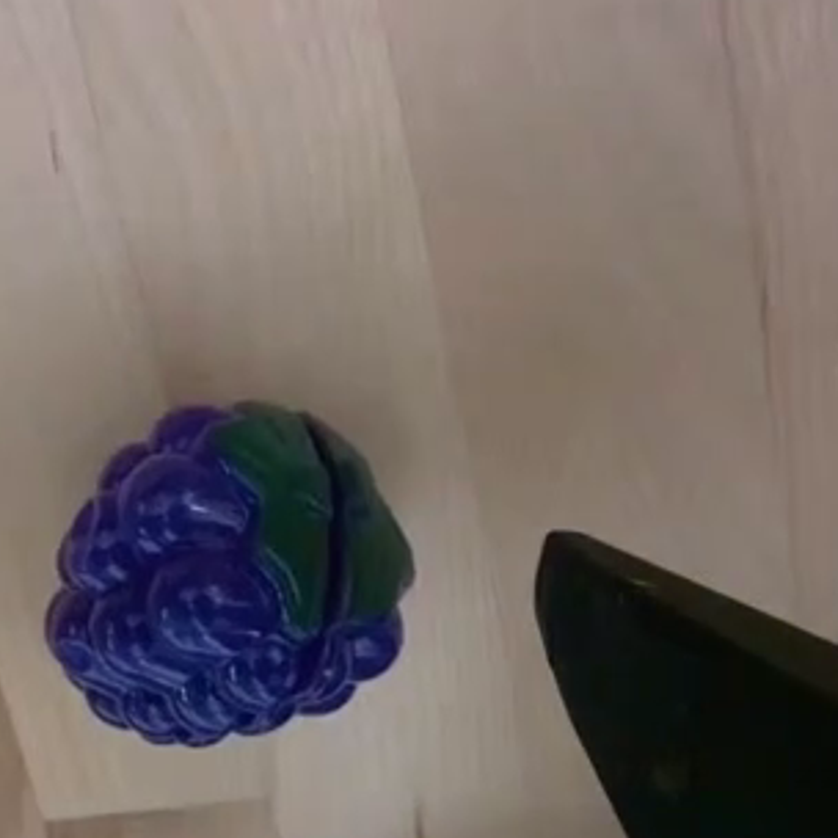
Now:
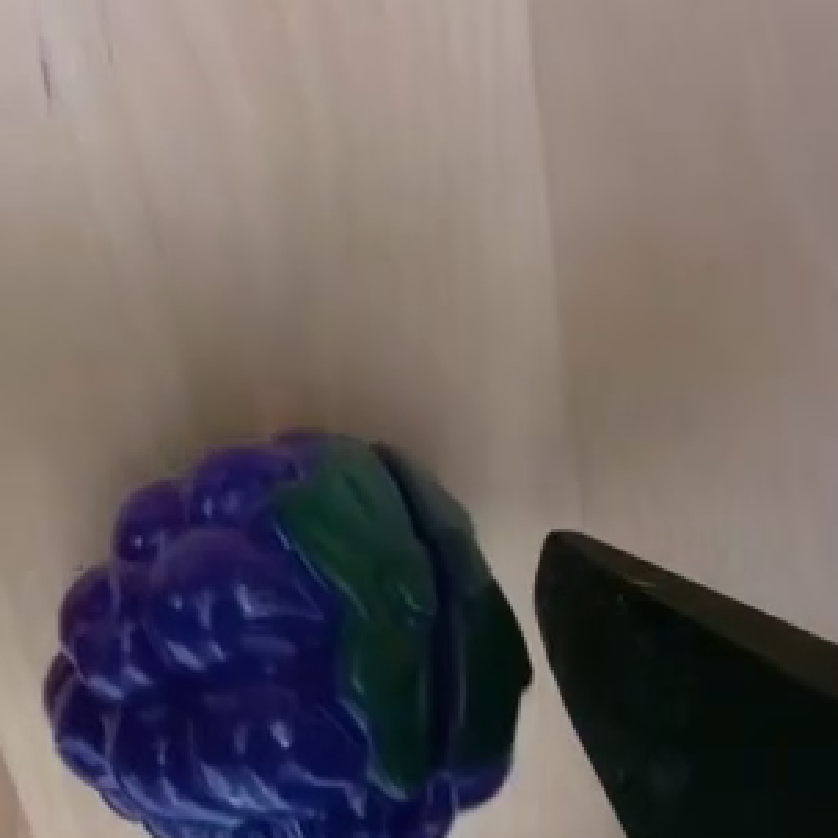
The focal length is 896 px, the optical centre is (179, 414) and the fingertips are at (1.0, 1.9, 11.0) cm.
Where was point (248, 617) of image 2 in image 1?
[194, 513]
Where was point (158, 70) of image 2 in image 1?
[137, 152]
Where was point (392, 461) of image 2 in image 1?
[310, 421]
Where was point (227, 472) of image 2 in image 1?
[181, 425]
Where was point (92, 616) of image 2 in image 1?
[79, 533]
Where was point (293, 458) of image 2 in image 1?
[231, 412]
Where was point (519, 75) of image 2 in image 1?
[397, 148]
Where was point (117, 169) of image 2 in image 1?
[106, 222]
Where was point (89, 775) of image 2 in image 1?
[78, 672]
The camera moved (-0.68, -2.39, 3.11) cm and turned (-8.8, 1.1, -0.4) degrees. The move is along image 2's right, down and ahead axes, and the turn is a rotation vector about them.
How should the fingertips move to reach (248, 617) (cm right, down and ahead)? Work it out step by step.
Same point in image 1: (194, 513)
Lens distortion: small
Corrected for the turn = (194, 513) rotated by (8.8, -1.1, 0.4) degrees = (177, 375)
Disparity in y = 375 − 617 = -242 px
Pixels from centre = 375 − 414 = -39 px
Depth = (focal length × move down − pixels from centre × move ahead) ÷ disparity = (896 × (-2.39) − (-39) × 3.11) ÷ (-242) = (-2141.44 − (-121.29)) ÷ (-242) = -2020.15 ÷ (-242) = 8.3 cm
Right of the camera = (x − centre x) × depth ÷ focal length = (248 − 179) × 8.3 ÷ 896 = 0.6 cm
Down from the camera = (y − centre y) × depth ÷ focal length = (617 − 414) × 8.3 ÷ 896 = 1.9 cm
From the fingertips = (right, down, depth) − fingertips = (0.6, 1.9, 8.3) − (1.0, 1.9, 11.0) = (-0.4, 0.0, -2.7) cm
Between the fingers? yes
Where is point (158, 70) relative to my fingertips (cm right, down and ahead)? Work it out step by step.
Same point in image 1: (137, 152)
Lens distortion: small
Corrected for the turn = (137, 152) rotated by (8.8, -1.1, 0.4) degrees = (119, -6)
Disparity in y = -6 − 70 = -76 px
Pixels from centre = -6 − 414 = -420 px
Depth = (focal length × move down − pixels from centre × move ahead) ÷ disparity = (896 × (-2.39) − (-420) × 3.11) ÷ (-76) = (-2141.44 − (-1306.2)) ÷ (-76) = -835.24 ÷ (-76) = 11.0 cm
Right of the camera = (x − centre x) × depth ÷ focal length = (158 − 179) × 11.0 ÷ 896 = -0.3 cm
Down from the camera = (y − centre y) × depth ÷ focal length = (70 − 414) × 11.0 ÷ 896 = -4.2 cm
From the fingertips = (right, down, depth) − fingertips = (-0.3, -4.2, 11.0) − (1.0, 1.9, 11.0) = (-1.3, -6.1, 0.0) cm
Between the fingers? no
